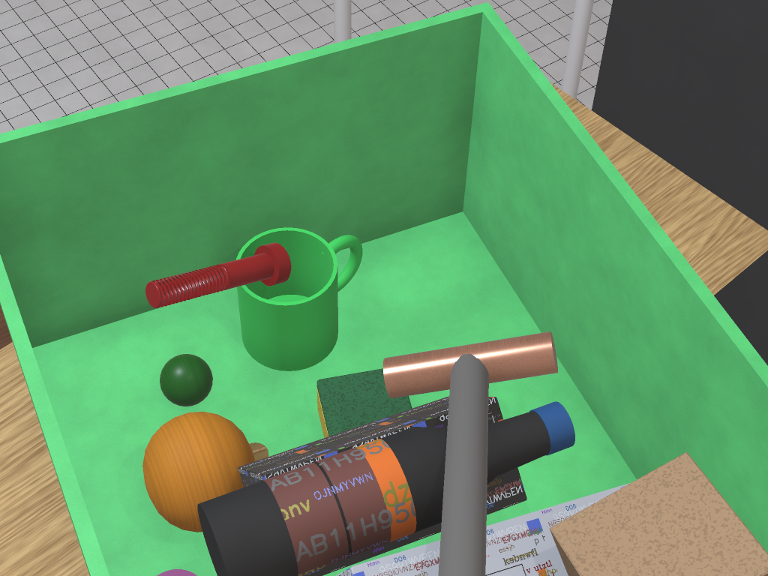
Prompt: So how far away from us is the ball near (186,379) in this picture (inches)? Format: JSON
Response: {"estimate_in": 38.4}

Prompt: So how far away from us is the mug near (301,321) in this picture (inches)? Format: JSON
Response: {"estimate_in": 38.6}

Prompt: So how far away from us is the surface at (572,451) in this picture (inches)? Format: JSON
Response: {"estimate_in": 38.8}

Prompt: So how far away from us is the bolt near (222,277) in this picture (inches)? Format: JSON
Response: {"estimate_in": 37.4}

Prompt: So how far away from us is the bottle near (359,496) in this picture (inches)? Format: JSON
Response: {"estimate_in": 29.8}

Prompt: So how far away from us is the surface at (685,323) in this picture (inches)? Format: JSON
Response: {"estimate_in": 32.6}

Prompt: I'm trying to figure out how much farther back the surface at (395,349) is than the surface at (432,434). Any idea (inches)? Format: JSON
Response: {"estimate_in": 10.1}

Prompt: Could you estimate how far the surface at (739,266) is from the camera (inches)? Format: JSON
Response: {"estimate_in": 43.7}

